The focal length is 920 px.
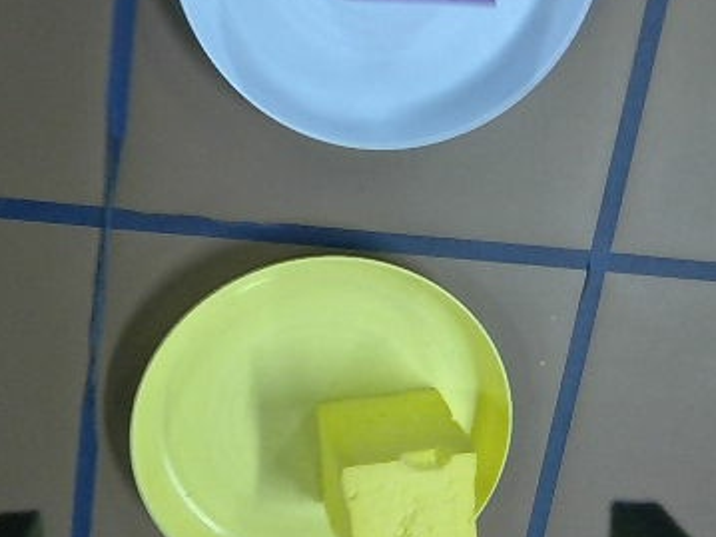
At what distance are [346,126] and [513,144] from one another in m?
0.08

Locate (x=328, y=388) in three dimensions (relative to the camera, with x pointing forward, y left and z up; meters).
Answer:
(0.466, 0.015, -0.059)

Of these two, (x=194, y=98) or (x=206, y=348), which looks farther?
(x=206, y=348)

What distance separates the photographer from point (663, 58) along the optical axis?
44.1 centimetres

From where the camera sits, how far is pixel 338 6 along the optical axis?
0.40 m

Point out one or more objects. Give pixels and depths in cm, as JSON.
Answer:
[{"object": "yellow foam block", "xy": [403, 484], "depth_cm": 41.3}, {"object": "round yellow plastic plate", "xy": [230, 434], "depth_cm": 46.4}]

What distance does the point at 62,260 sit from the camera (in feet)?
1.38

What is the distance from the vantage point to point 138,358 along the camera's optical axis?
0.45 metres

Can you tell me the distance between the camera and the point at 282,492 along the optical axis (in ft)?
1.58

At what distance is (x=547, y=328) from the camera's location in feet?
1.58

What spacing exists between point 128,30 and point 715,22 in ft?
0.88

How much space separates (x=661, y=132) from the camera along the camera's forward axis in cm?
45.5

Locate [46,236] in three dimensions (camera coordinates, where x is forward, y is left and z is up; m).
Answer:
(0.415, 0.143, 0.014)

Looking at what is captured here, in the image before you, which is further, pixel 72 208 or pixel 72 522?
pixel 72 522

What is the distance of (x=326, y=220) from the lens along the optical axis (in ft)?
1.44

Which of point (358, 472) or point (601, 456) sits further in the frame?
point (601, 456)

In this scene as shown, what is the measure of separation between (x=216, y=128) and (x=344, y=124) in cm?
5.8

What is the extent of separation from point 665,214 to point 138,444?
0.28 m
